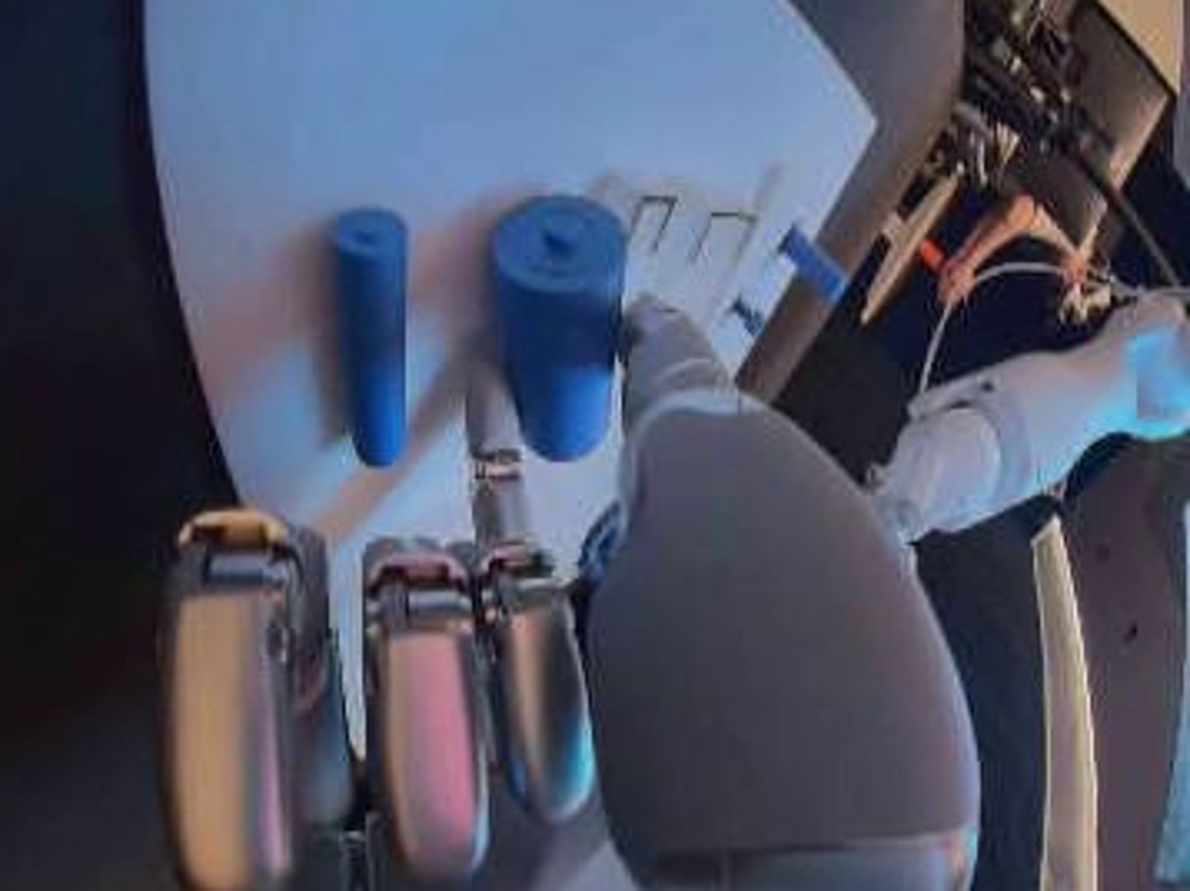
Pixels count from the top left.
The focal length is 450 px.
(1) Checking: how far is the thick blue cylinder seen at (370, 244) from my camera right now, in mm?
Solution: 71 millimeters.
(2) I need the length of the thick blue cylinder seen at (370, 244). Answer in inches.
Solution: 1.8 inches.
